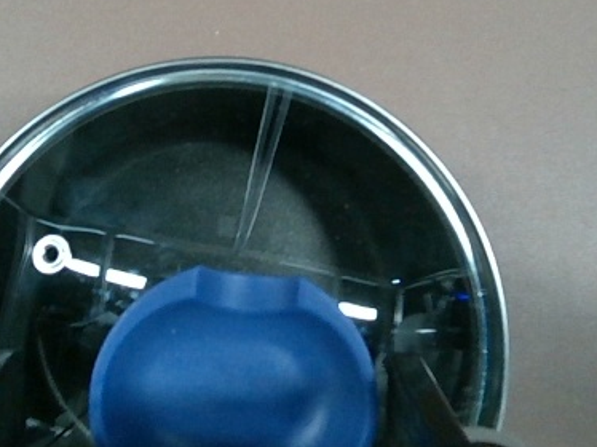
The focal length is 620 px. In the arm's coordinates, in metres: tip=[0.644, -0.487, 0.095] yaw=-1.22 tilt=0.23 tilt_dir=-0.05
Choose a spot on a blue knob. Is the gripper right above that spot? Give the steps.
Blue knob: at (233, 396)
Going straight down, the gripper lands at: (207, 389)
Gap right in the picture ≈ 0.005 m
Gap up in the picture ≈ 0.009 m
Picture right, in the arm's axes = (cos(yaw), sin(yaw)) = (cos(-1.22), sin(-1.22)) = (0.344, -0.939)
Picture up, in the arm's axes = (-sin(yaw), cos(yaw)) = (0.939, 0.344)
Move = gap right × picture right + gap up × picture up = 0.005 × (0.344, -0.939) + 0.009 × (0.939, 0.344) = (0.010, -0.002) m
New position = tip + move = (0.644, -0.487) + (0.010, -0.002) = (0.654, -0.489) m
Distance to move = √(0.010² + (-0.002)²) = 0.010 m
Lined up (within 0.02 m)? 0.010 < 0.02, so yes
